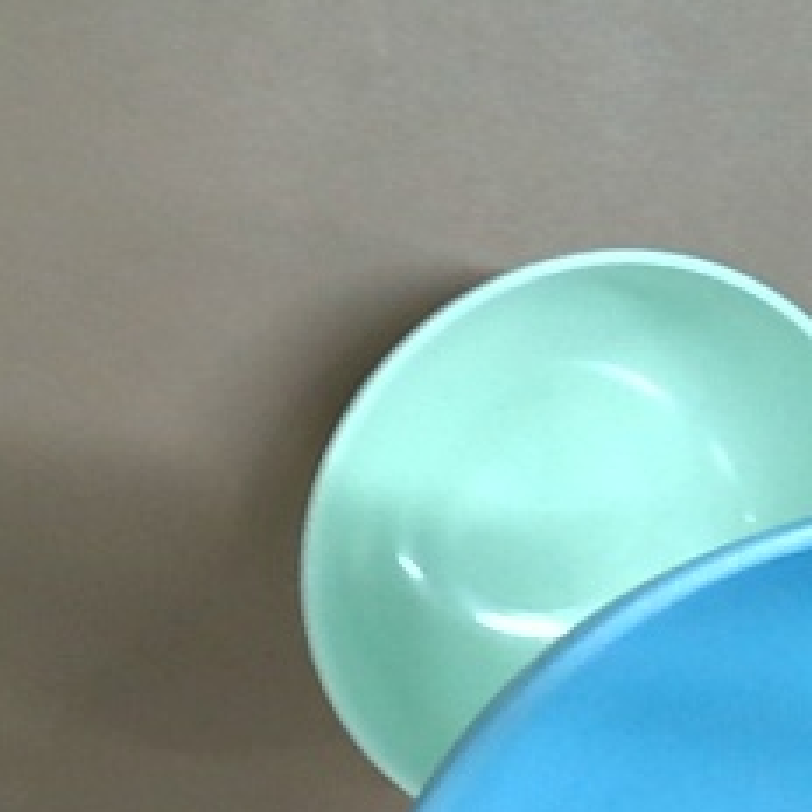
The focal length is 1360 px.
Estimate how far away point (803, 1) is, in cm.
32.3
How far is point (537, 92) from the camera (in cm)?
31.6
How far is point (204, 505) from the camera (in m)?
0.327
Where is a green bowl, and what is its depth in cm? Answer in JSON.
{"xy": [603, 414], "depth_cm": 32.2}
